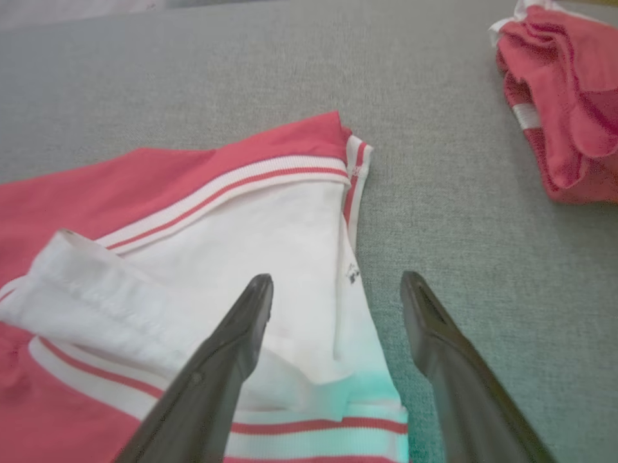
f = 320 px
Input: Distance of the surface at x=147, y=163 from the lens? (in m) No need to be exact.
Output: around 0.18 m
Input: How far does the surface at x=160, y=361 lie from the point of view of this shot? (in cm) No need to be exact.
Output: around 12 cm
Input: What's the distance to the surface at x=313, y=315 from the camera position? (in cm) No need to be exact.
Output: around 12 cm
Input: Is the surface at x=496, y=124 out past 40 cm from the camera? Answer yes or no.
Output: no
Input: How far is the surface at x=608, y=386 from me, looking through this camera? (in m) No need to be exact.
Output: around 0.11 m
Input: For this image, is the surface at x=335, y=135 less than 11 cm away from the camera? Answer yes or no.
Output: no
